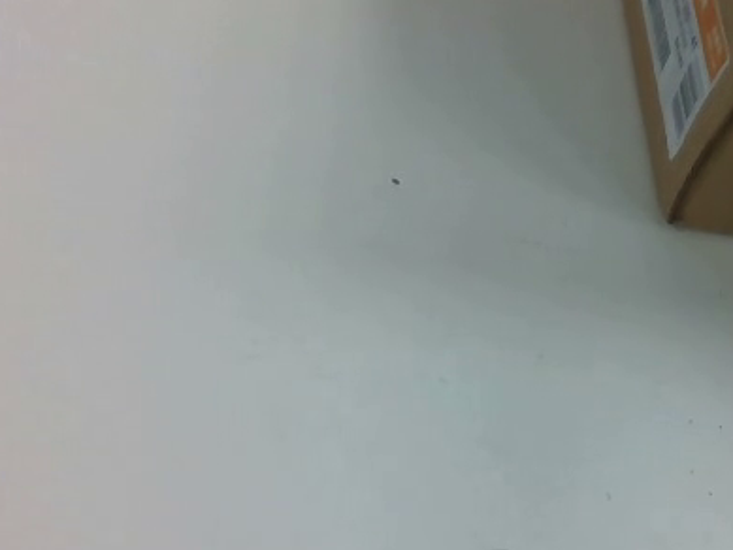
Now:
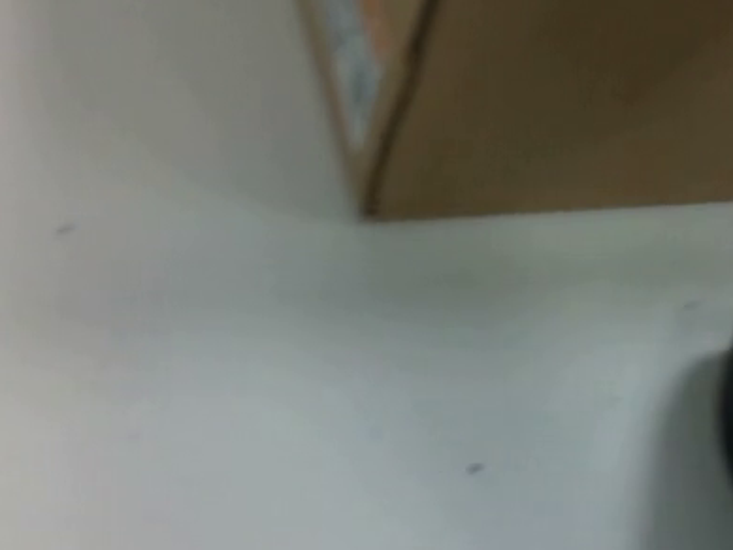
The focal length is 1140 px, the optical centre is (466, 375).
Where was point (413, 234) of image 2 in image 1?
[710, 247]
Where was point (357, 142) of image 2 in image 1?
[672, 150]
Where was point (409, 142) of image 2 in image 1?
[729, 156]
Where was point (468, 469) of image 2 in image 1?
out of view
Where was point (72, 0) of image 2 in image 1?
out of view
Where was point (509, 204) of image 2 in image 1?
out of view
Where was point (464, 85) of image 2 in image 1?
out of view
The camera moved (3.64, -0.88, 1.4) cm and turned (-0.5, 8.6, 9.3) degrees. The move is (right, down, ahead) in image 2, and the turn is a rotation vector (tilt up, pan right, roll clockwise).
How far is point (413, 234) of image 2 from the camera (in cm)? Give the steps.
Same point in image 1: (710, 247)
Lens distortion: small
With the camera's turn undone = (710, 247) rotated by (0.5, -8.6, -9.3) degrees = (512, 216)
Parallax in x = 512 − 413 = 99 px
Pixels from centre = 512 − 466 = 46 px
Depth = (focal length × move right − pixels from centre × move ahead) / parallax = (1140 × 3.64 − 46 × 1.4) / 99 = (4149.6 − 64.4) / 99 = 4085.2 / 99 = 41.3 cm
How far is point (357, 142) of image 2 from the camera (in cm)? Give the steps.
Same point in image 1: (672, 150)
Lens distortion: small
With the camera's turn undone = (672, 150) rotated by (0.5, -8.6, -9.3) degrees = (460, 126)
Parallax in x = 460 − 357 = 103 px
Pixels from centre = 460 − 466 = -6 px
Depth = (focal length × move right − pixels from centre × move ahead) / parallax = (1140 × 3.64 − (-6) × 1.4) / 103 = (4149.6 − (-8.4)) / 103 = 4158 / 103 = 40.4 cm
